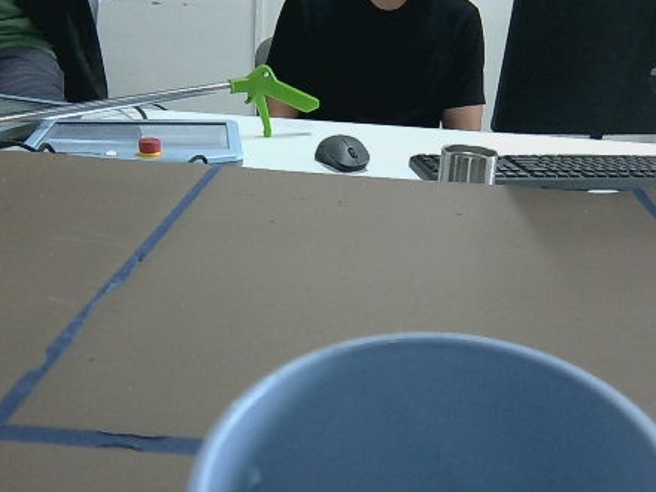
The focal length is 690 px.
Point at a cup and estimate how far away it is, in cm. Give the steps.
Pixel: (465, 163)
Opposite edges: (440, 162), (495, 165)
Apparent span = √((495 − 440)² + (165 − 162)²) = 55 px
Real span ≈ 5.5 cm
Depth = focal length × real span / apparent span = 690 × 5.5 / 55 = 69.0 cm
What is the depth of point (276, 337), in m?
0.372
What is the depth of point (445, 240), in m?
0.520
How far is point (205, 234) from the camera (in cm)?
50.2
